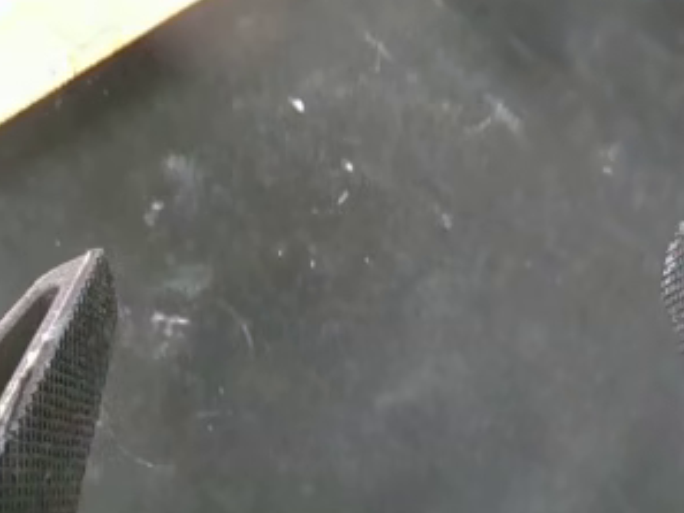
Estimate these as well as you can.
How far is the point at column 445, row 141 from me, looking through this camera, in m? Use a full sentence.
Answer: The estimated depth of the point at column 445, row 141 from the camera is 0.348 m.
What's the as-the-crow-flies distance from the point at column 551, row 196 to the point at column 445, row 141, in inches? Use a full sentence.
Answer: Measured in 3D, the distance from the point at column 551, row 196 to the point at column 445, row 141 is 2.2 in.
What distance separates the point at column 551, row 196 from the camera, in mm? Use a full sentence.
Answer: The estimated depth of the point at column 551, row 196 from the camera is 349 mm.
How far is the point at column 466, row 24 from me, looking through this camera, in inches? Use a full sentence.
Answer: In this image, the depth of the point at column 466, row 24 is roughly 14.6 in.
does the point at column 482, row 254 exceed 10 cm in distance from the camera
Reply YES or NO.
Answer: YES
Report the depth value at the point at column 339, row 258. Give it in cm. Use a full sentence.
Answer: The point at column 339, row 258 is at a depth of 32.1 cm.
